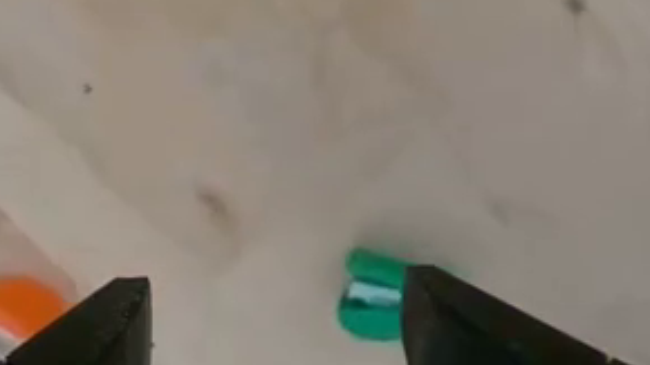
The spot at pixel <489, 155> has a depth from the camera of 0.232 meters.
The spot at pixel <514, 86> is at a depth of 0.224 meters.
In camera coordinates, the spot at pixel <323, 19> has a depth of 0.229 meters.
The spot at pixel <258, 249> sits 0.262 meters from the camera.
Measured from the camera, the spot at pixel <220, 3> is 0.234 meters away.
